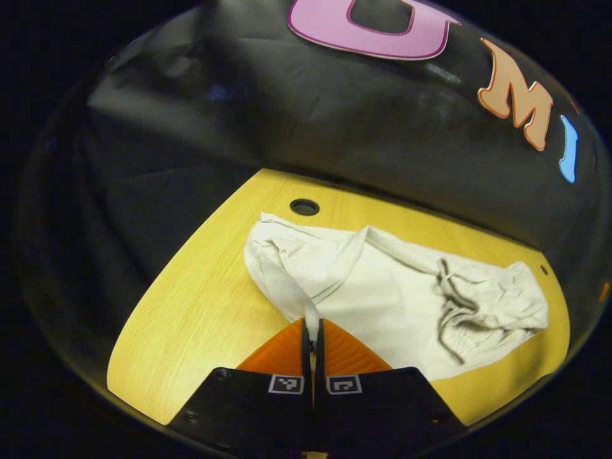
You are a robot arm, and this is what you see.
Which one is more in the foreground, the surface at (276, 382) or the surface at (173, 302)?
That would be the surface at (276, 382).
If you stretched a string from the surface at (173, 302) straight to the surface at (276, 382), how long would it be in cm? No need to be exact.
Around 18 cm, point to point.
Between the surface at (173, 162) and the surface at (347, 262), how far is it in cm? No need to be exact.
It comes to 42 cm.
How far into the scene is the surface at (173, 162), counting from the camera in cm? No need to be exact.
Depth: 36 cm.
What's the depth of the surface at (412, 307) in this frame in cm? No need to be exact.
Estimated at 20 cm.
